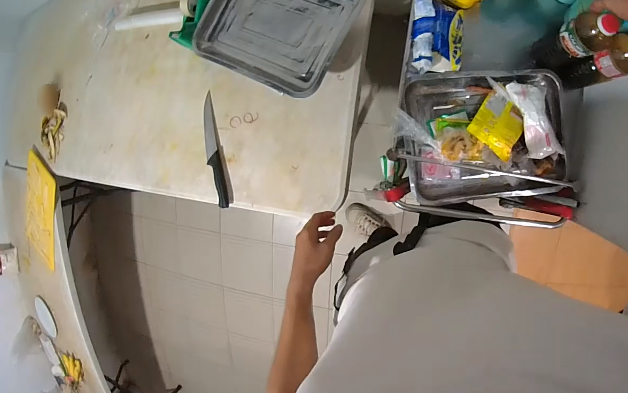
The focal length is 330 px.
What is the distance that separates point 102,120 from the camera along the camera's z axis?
86.8 cm

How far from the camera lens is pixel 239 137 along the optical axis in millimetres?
759

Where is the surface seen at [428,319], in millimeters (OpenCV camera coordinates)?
(101, 114, 274)

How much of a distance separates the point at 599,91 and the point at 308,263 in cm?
71.4

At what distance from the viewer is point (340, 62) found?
2.113 ft

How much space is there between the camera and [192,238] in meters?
1.742

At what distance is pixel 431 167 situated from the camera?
24.89 inches

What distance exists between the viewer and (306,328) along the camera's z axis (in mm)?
501

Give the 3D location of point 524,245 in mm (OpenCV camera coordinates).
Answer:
(960, 229, 1285)

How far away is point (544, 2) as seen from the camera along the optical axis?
0.524 m

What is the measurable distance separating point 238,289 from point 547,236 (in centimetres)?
162.3

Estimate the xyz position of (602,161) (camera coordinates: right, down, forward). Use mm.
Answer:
(584, -80, 481)

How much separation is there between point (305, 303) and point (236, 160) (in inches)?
15.69

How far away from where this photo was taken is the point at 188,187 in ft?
2.667

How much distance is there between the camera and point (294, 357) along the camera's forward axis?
46.5 cm
